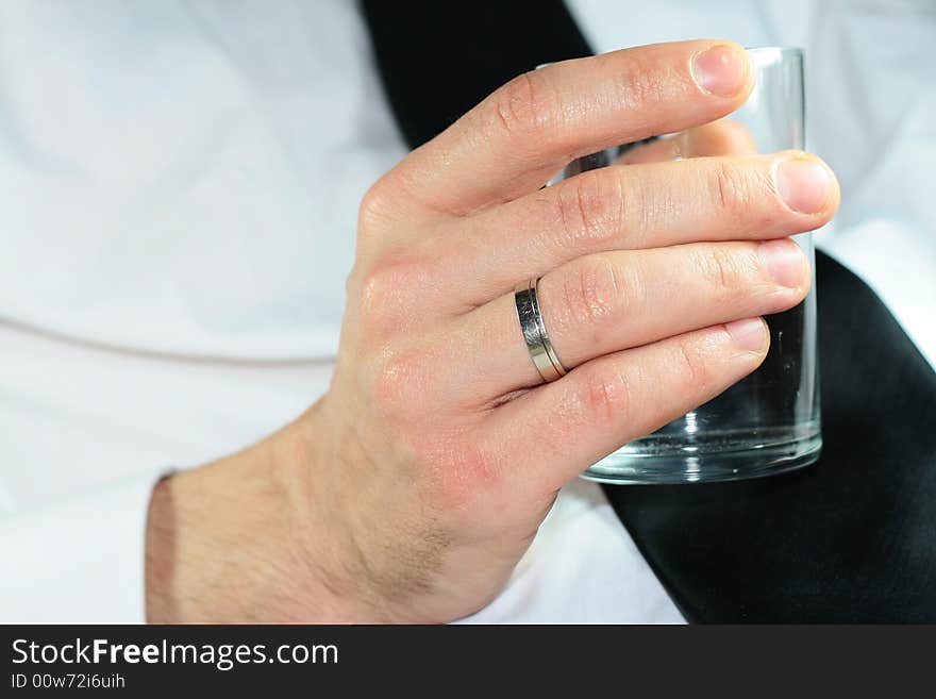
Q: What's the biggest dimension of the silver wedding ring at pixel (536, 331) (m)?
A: Probably 0.021 m.
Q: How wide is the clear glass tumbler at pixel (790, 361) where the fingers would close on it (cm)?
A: Around 6.6 cm, I'd say.
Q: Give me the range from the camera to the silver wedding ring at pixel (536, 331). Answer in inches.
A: About 13.2 in.
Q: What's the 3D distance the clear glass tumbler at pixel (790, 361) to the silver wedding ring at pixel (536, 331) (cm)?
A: Just about 5.6 cm.
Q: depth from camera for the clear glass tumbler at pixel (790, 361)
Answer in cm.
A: That's 34.9 cm.
